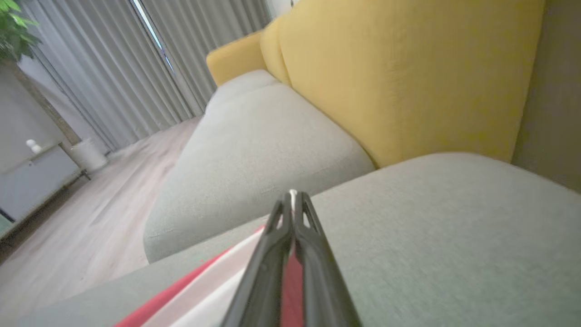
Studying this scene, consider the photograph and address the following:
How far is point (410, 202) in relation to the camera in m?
0.266

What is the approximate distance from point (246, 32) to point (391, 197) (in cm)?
349.0

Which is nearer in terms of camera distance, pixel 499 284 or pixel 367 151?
pixel 499 284

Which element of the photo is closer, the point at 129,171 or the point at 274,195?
the point at 274,195

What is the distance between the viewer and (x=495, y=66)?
1.199 ft

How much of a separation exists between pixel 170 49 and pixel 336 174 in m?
3.473

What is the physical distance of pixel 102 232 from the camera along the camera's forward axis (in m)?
1.338

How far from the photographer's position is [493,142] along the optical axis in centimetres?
44.6

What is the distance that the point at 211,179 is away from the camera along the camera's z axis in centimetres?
53.7

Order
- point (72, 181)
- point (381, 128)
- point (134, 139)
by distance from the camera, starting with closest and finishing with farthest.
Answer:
1. point (381, 128)
2. point (72, 181)
3. point (134, 139)

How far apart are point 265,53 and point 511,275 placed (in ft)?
7.243

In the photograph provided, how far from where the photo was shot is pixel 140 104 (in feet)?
10.420

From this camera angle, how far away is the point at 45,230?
5.606 ft

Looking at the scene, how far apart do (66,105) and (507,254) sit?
4316 mm

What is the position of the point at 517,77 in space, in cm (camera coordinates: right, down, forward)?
(41.6, -19.1, 38.7)

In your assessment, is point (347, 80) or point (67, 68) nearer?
point (347, 80)

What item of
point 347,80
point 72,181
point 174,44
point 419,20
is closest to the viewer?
point 419,20

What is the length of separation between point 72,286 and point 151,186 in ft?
2.657

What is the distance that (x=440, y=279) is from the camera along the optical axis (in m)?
0.186

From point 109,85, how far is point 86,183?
4.828 feet

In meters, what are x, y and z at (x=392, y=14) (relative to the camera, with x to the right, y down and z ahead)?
(0.153, -0.253, 0.328)

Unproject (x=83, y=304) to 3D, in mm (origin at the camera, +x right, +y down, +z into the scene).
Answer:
(-307, 182, 316)

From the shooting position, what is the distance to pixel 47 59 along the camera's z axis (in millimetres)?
2680
